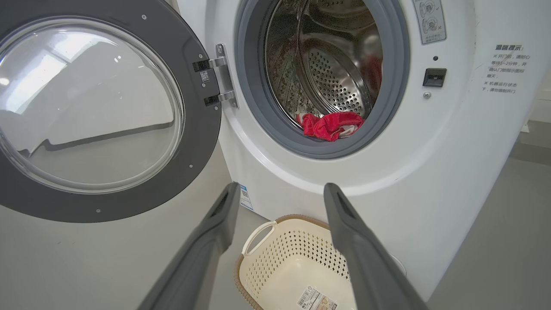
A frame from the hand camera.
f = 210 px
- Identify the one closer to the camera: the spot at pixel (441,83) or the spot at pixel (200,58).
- the spot at pixel (441,83)
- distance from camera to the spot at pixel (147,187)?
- 18.1in
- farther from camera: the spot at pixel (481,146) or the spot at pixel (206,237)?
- the spot at pixel (481,146)
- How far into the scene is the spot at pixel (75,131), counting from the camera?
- 14.3in
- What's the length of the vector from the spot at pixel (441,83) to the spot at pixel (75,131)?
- 22.6in
